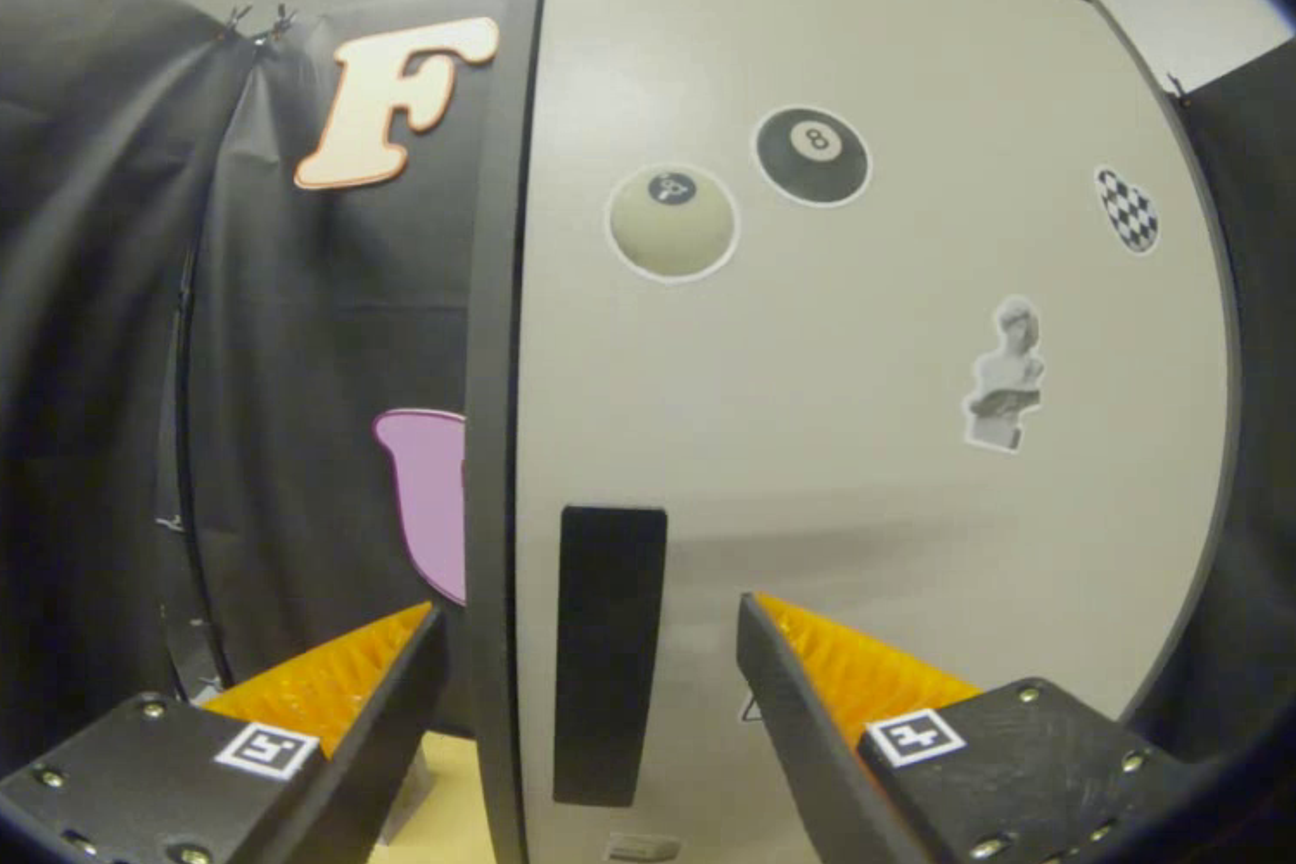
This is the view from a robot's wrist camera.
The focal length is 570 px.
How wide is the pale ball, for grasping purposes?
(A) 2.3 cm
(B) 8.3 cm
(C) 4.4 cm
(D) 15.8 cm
C
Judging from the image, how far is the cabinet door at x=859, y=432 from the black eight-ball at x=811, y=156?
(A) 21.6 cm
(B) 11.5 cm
B
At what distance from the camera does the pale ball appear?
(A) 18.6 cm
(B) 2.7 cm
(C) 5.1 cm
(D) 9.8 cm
A
